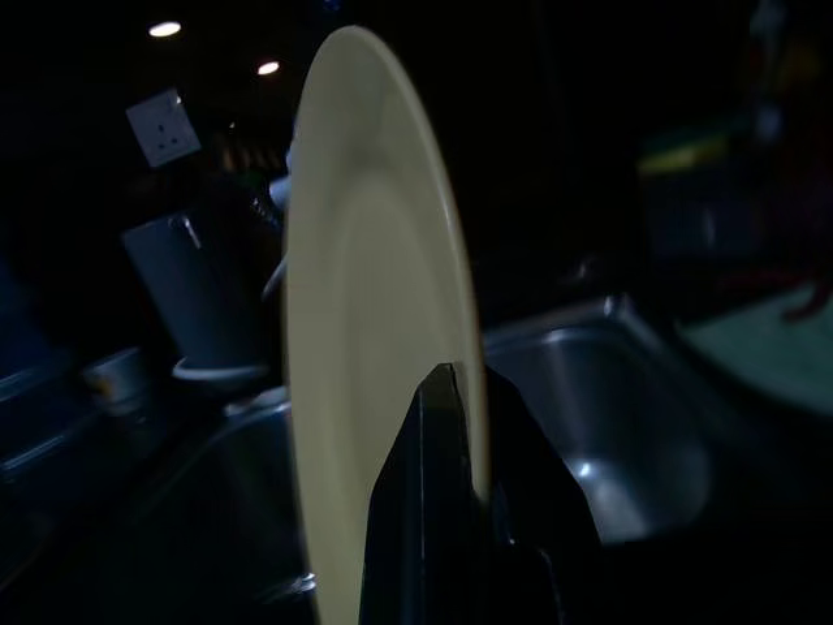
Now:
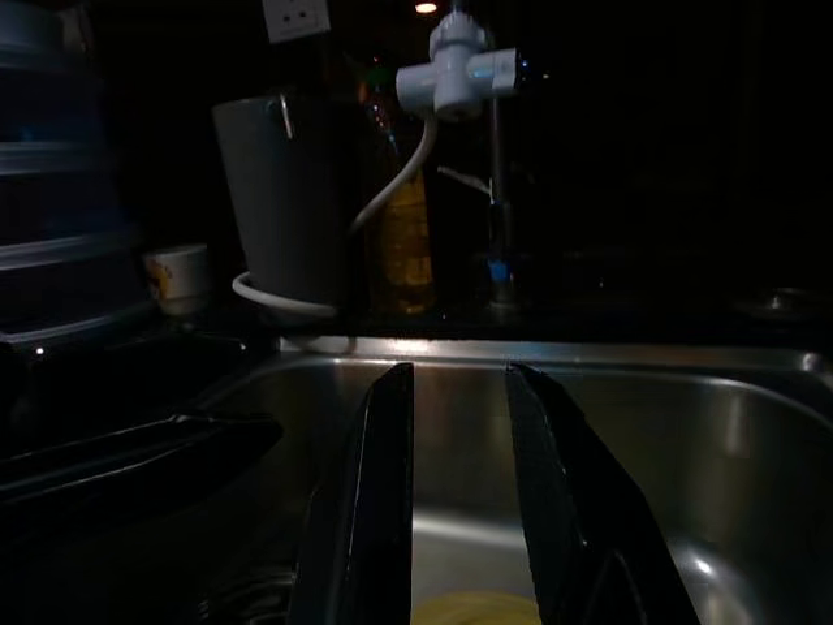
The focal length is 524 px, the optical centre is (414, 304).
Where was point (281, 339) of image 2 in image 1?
[228, 405]
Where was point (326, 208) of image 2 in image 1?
[238, 290]
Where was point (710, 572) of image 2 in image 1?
[590, 471]
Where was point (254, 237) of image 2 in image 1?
[184, 329]
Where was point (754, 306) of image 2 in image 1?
[569, 277]
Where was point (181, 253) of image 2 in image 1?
[117, 359]
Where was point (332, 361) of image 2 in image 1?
[277, 409]
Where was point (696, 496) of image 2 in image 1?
[566, 422]
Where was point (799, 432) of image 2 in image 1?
[607, 357]
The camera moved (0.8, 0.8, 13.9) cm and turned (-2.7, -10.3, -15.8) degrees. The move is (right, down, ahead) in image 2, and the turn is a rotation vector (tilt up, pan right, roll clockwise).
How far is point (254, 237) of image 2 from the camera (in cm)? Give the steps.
Same point in image 1: (184, 329)
Lens distortion: small
Corrected for the turn = (184, 329) rotated by (2.7, 10.3, 15.8) degrees = (293, 256)
Parallax in x = 293 - 254 = 39 px
Pixels from centre = 293 - 414 = -121 px
Depth = (focal length * move right - pixels from centre * move ahead) / parallax = (524 * 0.8 - (-121) * 13.9) / 39 = (419.2 - (-1681.9)) / 39 = 2101.1 / 39 = 53.9 cm
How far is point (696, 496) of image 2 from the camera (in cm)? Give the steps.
Same point in image 1: (566, 422)
Lens distortion: small
Corrected for the turn = (566, 422) rotated by (2.7, 10.3, 15.8) degrees = (633, 455)
Parallax in x = 633 - 696 = -63 px
Pixels from centre = 633 - 414 = 219 px
Depth = (focal length * move right - pixels from centre * move ahead) / parallax = (524 * 0.8 - 219 * 13.9) / (-63) = (419.2 - 3044.1) / (-63) = -2624.9 / (-63) = 41.7 cm
